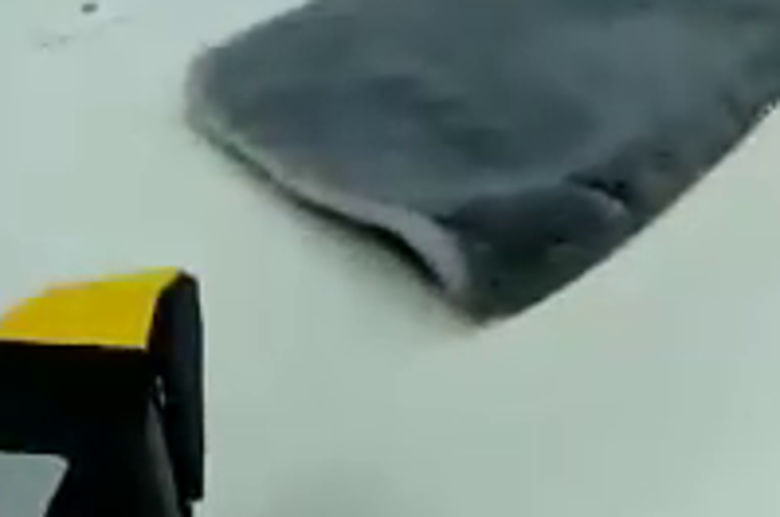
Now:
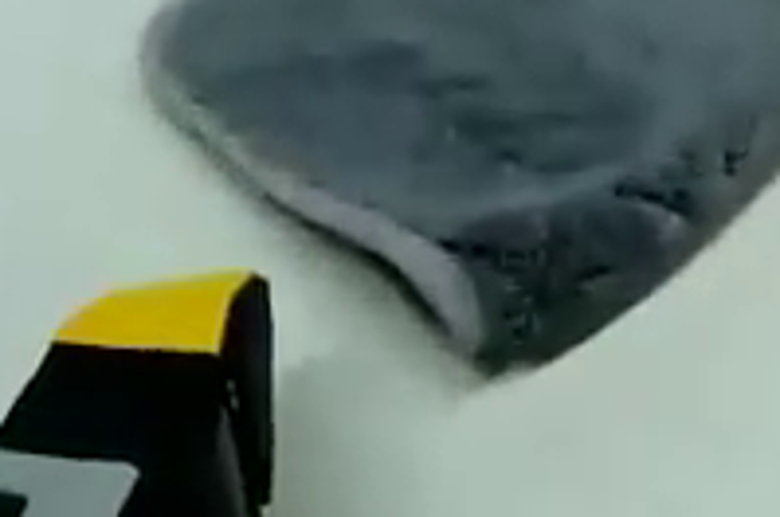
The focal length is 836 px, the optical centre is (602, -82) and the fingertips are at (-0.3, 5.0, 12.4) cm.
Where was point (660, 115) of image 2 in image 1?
[608, 125]
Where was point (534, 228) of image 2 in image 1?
[506, 208]
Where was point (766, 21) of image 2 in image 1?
[698, 51]
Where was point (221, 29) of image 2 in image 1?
[254, 70]
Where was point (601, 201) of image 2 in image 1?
[559, 189]
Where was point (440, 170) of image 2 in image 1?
[434, 168]
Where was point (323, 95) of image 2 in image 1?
[339, 117]
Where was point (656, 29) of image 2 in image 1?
[607, 59]
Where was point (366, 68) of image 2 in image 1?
[374, 95]
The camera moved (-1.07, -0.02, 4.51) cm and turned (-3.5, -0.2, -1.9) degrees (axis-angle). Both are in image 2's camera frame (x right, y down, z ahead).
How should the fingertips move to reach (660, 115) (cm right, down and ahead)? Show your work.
Match in image 1: (608, 125)
Lens distortion: small
Without the rotation = (608, 125) rotated by (3.5, 0.2, 1.9) degrees = (605, 72)
Disparity in x = 605 - 660 = -55 px
Pixels from centre = 605 - 602 = 3 px
Depth = (focal length * move right - pixels from centre * move ahead) / disparity = (836 * (-1.07) - 3 * 4.51) / (-55) = (-894.52 - 13.53) / (-55) = -908.05 / (-55) = 16.5 cm
Right of the camera = (x - centre x) * depth / focal length = (660 - 602) * 16.5 / 836 = 1.1 cm
Down from the camera = (y - centre y) * depth / focal length = (115 - (-82)) * 16.5 / 836 = 3.9 cm
Offset = (right, down, depth) - fingertips = (1.1, 3.9, 16.5) - (-0.3, 5.0, 12.4) = (1.4, -1.1, 4.1) cm
Would closing now pinch that exact spot? no
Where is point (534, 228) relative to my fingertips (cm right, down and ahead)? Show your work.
Match in image 1: (506, 208)
Lens distortion: noticeable, but triangulation still works here
Without the rotation = (506, 208) rotated by (3.5, 0.2, 1.9) degrees = (502, 149)
Disparity in y = 149 - 228 = -79 px
Pixels from centre = 149 - (-82) = 231 px
Depth = (focal length * move down - pixels from centre * move ahead) / disparity = (836 * (-0.02) - 231 * 4.51) / (-79) = (-16.72 - 1041.81) / (-79) = -1058.53 / (-79) = 13.4 cm
Right of the camera ≈ -1.1 cm
Down from the camera ≈ 5.2 cm
Offset = (right, down, depth) - fingertips = (-1.1, 5.2, 13.4) - (-0.3, 5.0, 12.4) = (-0.8, 0.2, 1.0) cm
Would closing now pinch that exact spot? maybe
